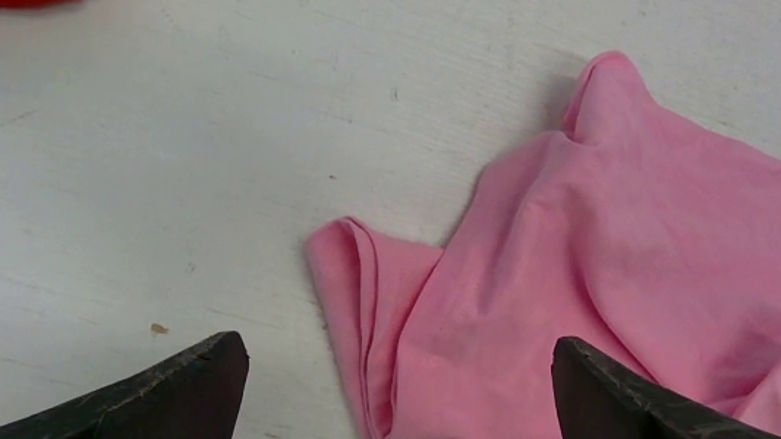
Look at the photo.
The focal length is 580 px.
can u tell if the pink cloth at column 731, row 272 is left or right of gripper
Right for the pink cloth at column 731, row 272.
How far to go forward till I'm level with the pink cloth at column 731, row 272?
The pink cloth at column 731, row 272 is 4.6 in ahead.
